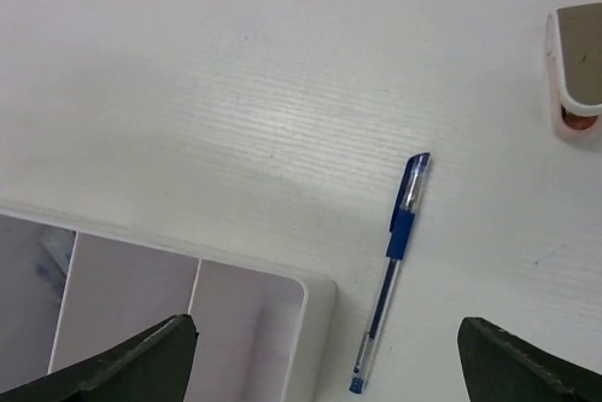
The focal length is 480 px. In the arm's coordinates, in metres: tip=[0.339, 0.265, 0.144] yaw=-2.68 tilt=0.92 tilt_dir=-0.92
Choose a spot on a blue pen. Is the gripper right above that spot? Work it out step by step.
Blue pen: pixel (387, 274)
Where the gripper would land: (382, 303)
Offset right in the image ~ 0.004 m
Offset up in the image ~ 0.017 m
Image right, in the arm's axes = (cos(yaw), sin(yaw)) = (cos(-2.68), sin(-2.68)) = (-0.895, -0.445)
Image up, in the arm's axes = (-sin(yaw), cos(yaw)) = (0.445, -0.895)
Move = offset right * image right + offset up * image up = 0.004 * (-0.895, -0.445) + 0.017 * (0.445, -0.895) = (0.004, -0.017) m
Goal = tip + move = (0.339, 0.265) + (0.004, -0.017) = (0.343, 0.248) m
Length of the move = sqrt(0.004**2 + (-0.017)**2) = 0.017 m
Lined up (within 0.02 m)? 0.017 < 0.02, so yes
